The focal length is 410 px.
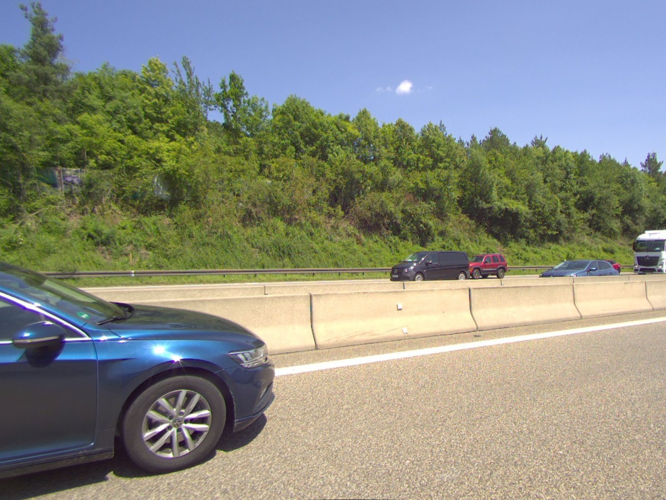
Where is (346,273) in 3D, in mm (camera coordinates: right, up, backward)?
(976, -1568, -28847)

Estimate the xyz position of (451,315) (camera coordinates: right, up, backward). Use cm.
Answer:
(230, -121, -779)

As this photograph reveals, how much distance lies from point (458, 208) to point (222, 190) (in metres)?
28.4

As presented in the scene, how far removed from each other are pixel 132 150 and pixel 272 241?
1351cm

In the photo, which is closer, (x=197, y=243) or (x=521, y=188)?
(x=197, y=243)

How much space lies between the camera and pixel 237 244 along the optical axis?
32.4 m

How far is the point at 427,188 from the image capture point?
4582cm

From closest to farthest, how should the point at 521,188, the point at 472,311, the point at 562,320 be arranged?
the point at 472,311 → the point at 562,320 → the point at 521,188

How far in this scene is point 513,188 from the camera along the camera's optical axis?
4988cm

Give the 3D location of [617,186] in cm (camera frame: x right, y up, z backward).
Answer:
(4623, 983, -6411)

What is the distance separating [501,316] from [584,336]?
1567mm

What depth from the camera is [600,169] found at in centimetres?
6447

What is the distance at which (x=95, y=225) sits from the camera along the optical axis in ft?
93.5

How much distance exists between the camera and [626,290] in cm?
1096

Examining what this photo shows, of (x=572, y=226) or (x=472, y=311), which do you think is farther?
(x=572, y=226)

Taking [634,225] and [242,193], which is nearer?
[242,193]

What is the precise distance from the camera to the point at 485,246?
44737 mm

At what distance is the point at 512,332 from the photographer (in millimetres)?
7458

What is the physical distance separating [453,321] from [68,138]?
119 ft

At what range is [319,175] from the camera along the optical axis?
3872 centimetres

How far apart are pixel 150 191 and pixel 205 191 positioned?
14.5 feet

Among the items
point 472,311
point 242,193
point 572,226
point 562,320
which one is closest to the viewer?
point 472,311

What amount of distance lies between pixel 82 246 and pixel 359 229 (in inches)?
880
